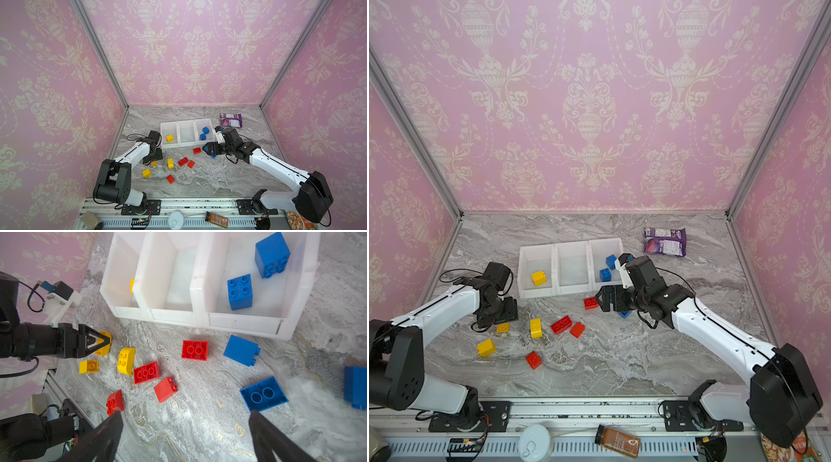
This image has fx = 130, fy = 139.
The camera sees the blue lego at (264,393) at a depth of 17.3 cm.
The depth of point (308,429) is 16.3 cm.
In this photo, of point (251,383) and point (186,356), the more distant one is point (186,356).
The camera depth at point (137,392) is 30.2 cm.
Of the pair point (105,367) and point (321,430), the one farther out is point (105,367).
Measured from the camera, point (279,404) is 16.2 cm away.
The estimated distance from the blue lego at (264,393) to point (251,383) is 2.6 cm.
